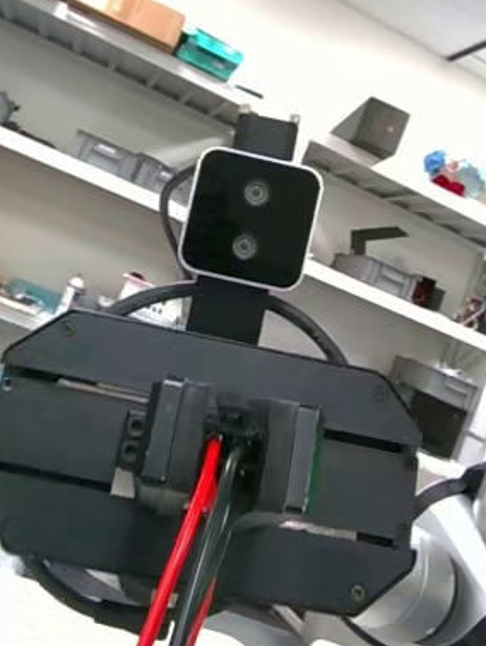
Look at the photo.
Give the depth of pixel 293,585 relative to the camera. 0.182 metres
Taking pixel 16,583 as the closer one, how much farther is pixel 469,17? 2.048 metres
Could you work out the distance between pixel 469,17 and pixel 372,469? 3.258 metres
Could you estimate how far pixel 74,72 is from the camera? 2.739 metres
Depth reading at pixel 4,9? 2.485 metres
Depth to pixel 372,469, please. 0.195 metres
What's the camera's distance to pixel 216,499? 0.128 metres
